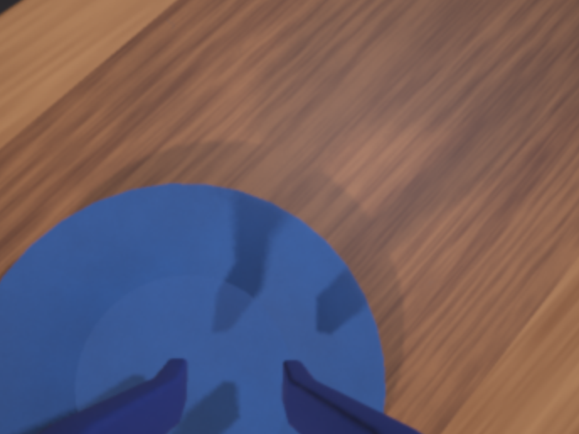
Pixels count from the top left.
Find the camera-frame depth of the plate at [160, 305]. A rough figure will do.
6 in.
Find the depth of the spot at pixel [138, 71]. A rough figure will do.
7 in.
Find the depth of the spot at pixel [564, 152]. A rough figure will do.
9 in.
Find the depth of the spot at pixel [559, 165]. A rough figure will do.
9 in.
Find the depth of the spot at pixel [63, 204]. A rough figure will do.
6 in.
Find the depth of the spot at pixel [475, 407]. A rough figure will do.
8 in.
